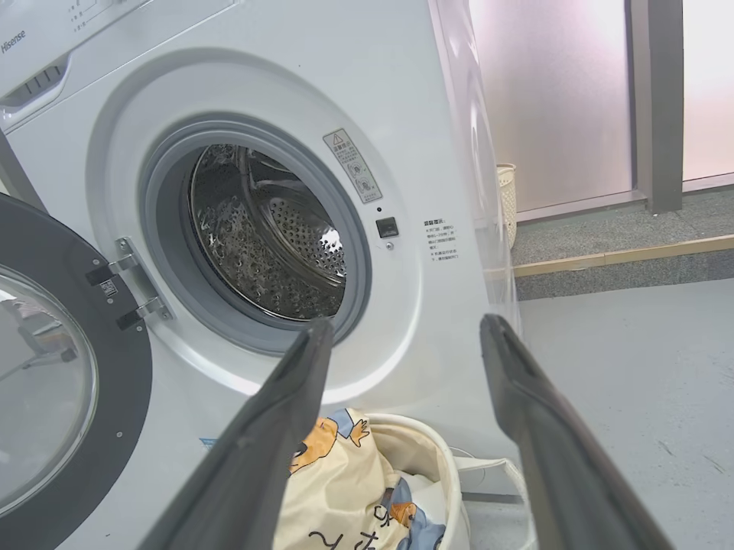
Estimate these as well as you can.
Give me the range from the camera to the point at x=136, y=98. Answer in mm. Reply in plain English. The camera sees the point at x=136, y=98 at a depth of 463mm.
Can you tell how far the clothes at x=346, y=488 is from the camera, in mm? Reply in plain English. Seen from the camera, the clothes at x=346, y=488 lies at a depth of 460mm.
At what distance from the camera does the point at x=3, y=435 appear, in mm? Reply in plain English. From where the picture was taken, the point at x=3, y=435 is about 438mm away.
